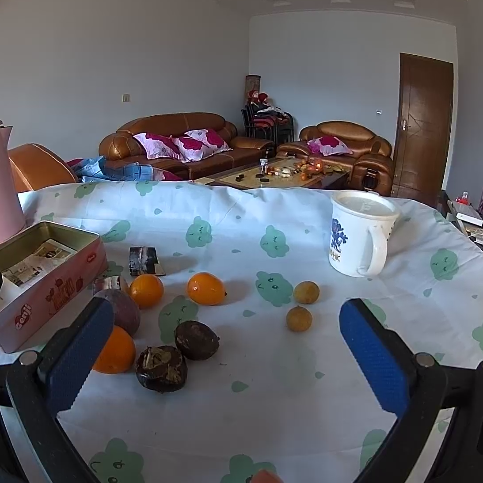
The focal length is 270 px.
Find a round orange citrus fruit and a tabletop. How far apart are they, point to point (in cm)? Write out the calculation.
Round orange citrus fruit: at (206, 288), depth ~ 28.2 cm
Tabletop: at (268, 426), depth ~ 15.9 cm
Difference in the image plane ~ 9.8 cm
Depth difference = 28.2 - 15.9 = 12.3 cm
Distance = sqrt(difference in the image plane**2 + depth difference**2) = sqrt(9.8**2 + 12.3**2) = 15.7 cm
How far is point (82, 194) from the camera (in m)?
0.49
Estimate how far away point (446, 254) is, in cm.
29.4
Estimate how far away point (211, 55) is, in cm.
354.2
